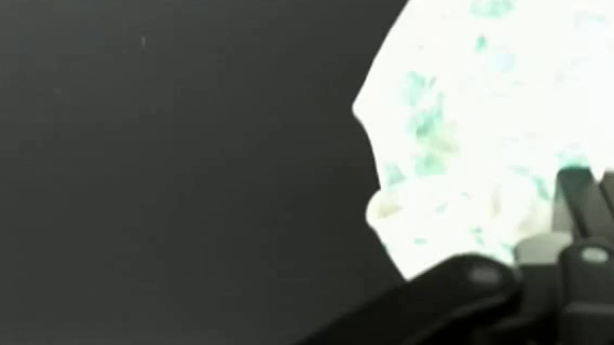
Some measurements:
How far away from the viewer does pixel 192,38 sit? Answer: 284 mm
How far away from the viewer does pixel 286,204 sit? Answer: 313 mm
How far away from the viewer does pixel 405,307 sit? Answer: 112 mm
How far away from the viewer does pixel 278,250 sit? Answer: 326 mm
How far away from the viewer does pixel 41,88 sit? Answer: 307 mm
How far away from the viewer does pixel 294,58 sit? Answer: 280 mm
